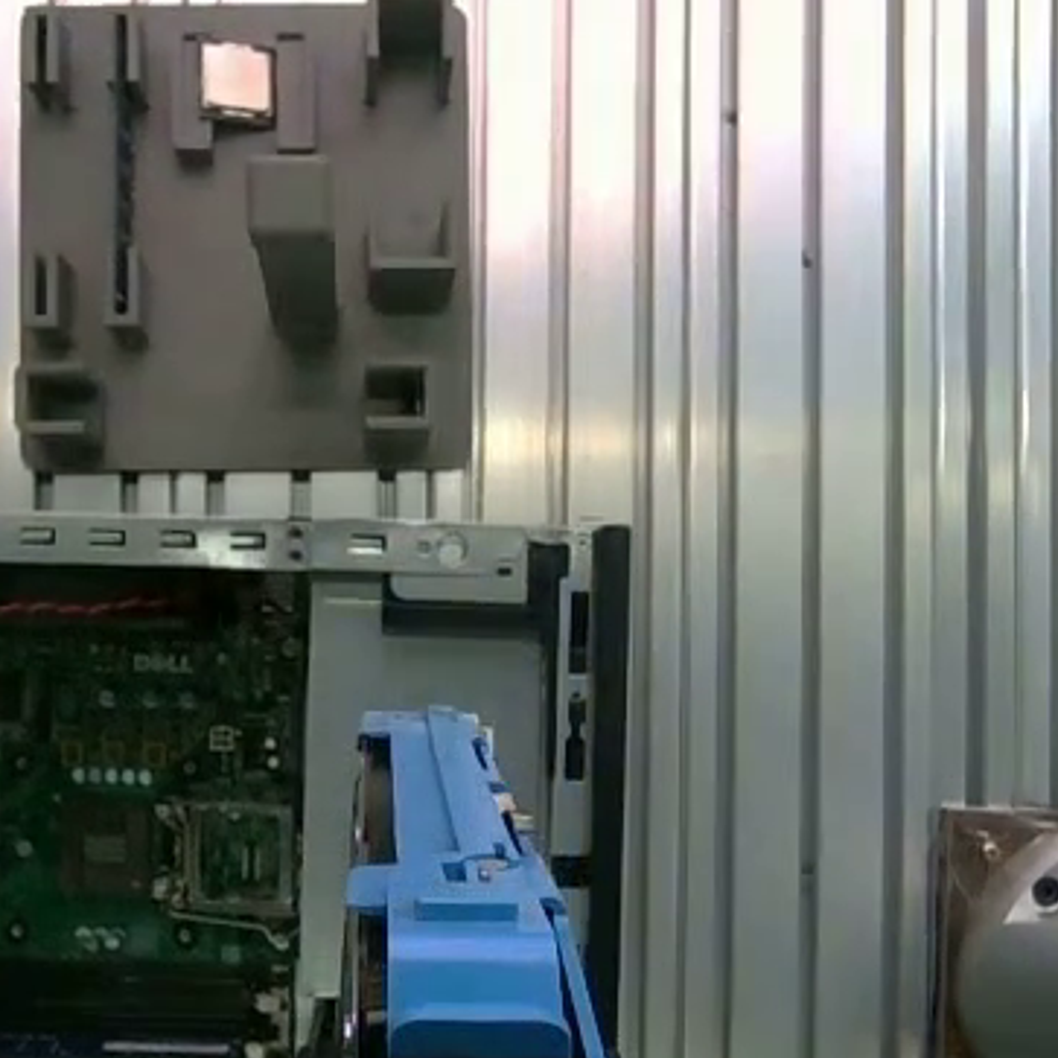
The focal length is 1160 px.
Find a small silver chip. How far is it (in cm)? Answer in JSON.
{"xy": [237, 71], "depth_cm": 52.6}
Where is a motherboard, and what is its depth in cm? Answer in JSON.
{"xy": [27, 808], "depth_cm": 51.4}
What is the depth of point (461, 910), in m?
0.13
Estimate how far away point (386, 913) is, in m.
0.14
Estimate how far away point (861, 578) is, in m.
0.54
